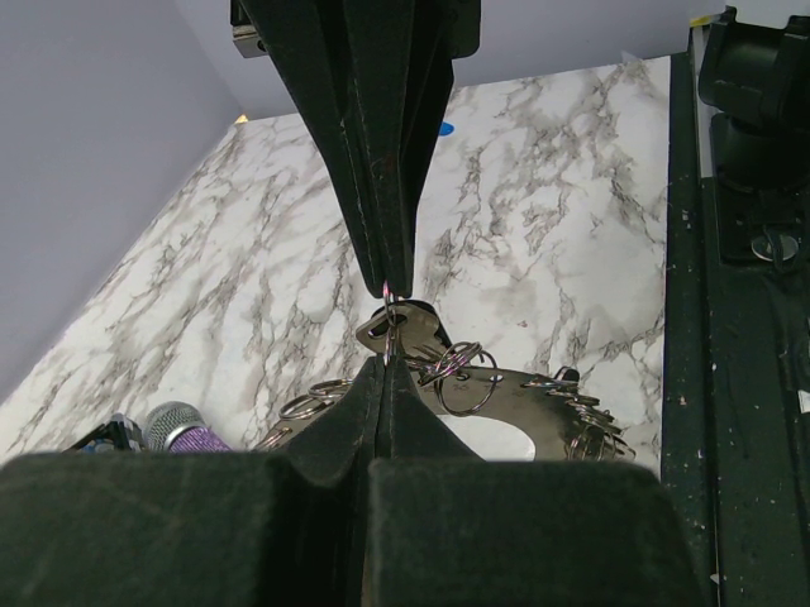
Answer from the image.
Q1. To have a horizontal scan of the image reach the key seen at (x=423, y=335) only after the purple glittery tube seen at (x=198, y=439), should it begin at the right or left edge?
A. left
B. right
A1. A

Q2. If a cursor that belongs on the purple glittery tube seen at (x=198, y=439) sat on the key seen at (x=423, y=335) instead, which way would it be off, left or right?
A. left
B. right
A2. B

